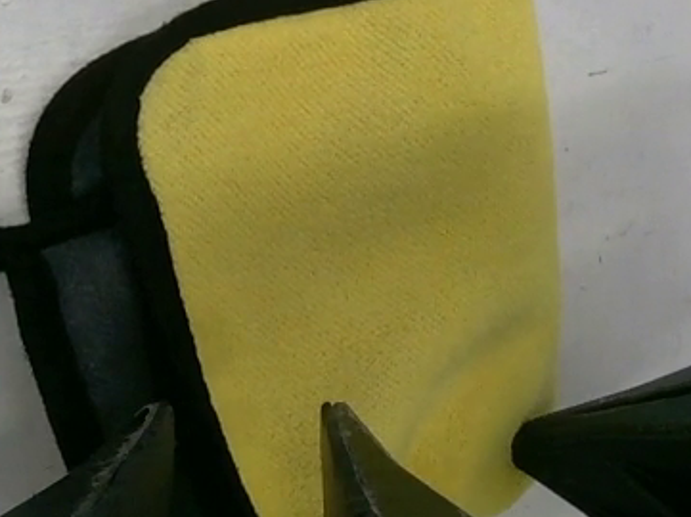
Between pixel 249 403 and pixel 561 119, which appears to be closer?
pixel 249 403

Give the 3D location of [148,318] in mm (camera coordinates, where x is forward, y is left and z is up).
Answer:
(178, 48, -15)

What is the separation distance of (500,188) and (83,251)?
0.399 feet

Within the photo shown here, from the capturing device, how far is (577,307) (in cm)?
27.1

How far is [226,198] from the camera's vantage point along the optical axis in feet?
0.61

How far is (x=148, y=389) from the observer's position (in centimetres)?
17.9

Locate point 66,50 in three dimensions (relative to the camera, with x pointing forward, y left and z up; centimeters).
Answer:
(17.9, 6.8, 5.1)

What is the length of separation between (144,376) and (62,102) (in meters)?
0.07

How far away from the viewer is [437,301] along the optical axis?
215 millimetres

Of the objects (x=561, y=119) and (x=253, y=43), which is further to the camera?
(x=561, y=119)

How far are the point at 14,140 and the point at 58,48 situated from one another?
0.082 ft

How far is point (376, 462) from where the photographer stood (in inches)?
4.27

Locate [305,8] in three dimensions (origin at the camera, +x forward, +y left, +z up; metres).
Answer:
(0.196, 0.011, 0.065)

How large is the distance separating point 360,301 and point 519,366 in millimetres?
62

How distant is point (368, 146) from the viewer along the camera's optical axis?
20.3 cm

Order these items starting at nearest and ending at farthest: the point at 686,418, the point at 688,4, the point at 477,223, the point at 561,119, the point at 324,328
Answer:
the point at 686,418
the point at 324,328
the point at 477,223
the point at 561,119
the point at 688,4

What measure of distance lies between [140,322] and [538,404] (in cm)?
13.3

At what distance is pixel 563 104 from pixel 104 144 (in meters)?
0.16

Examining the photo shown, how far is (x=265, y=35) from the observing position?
191 millimetres

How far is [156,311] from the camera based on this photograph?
0.18m

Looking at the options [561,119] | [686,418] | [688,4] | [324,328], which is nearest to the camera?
[686,418]

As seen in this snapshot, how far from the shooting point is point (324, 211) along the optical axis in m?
0.20

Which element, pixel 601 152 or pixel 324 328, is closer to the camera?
pixel 324 328
